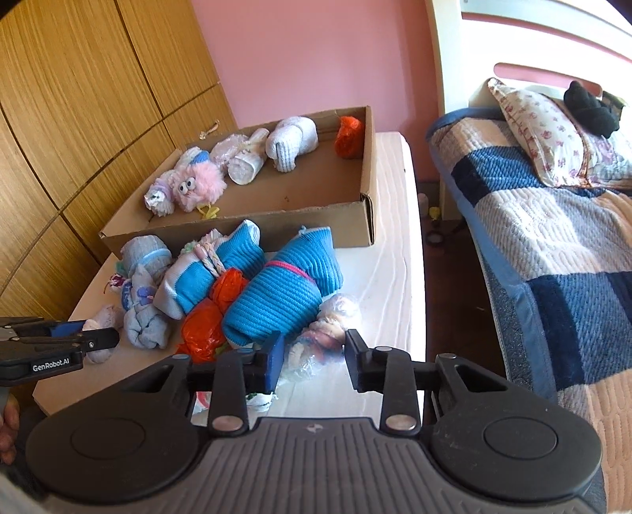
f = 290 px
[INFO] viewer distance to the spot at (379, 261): 23 cm
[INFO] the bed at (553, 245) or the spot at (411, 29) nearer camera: The bed at (553, 245)
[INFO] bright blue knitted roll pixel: (281, 293)
